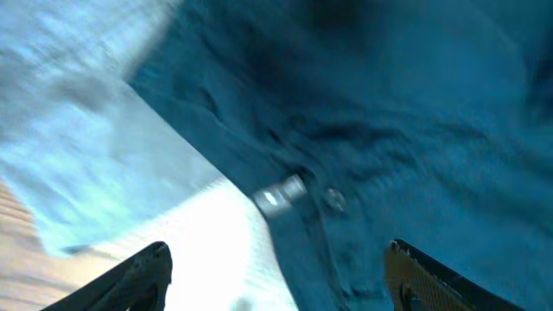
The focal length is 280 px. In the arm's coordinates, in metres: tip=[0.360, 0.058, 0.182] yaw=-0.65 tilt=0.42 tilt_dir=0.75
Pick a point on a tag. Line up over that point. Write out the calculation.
Tag: pixel (281, 194)
Where the gripper would land: (262, 181)
Gap right in the picture ≈ 0.019 m
Gap up in the picture ≈ -0.014 m
Picture right, in the arm's axes = (cos(yaw), sin(yaw)) = (cos(-0.65), sin(-0.65)) = (0.796, -0.605)
Picture up, in the arm's axes = (-sin(yaw), cos(yaw)) = (0.605, 0.796)
Move = gap right × picture right + gap up × picture up = 0.019 × (0.796, -0.605) + (-0.014) × (0.605, 0.796) = (0.007, -0.023) m
Goal = tip + move = (0.360, 0.058) + (0.007, -0.023) = (0.367, 0.035) m
Length of the move = √(0.007² + (-0.023)²) = 0.024 m
Lined up already (within 0.02 m)? 0.024 ≥ 0.02, so no
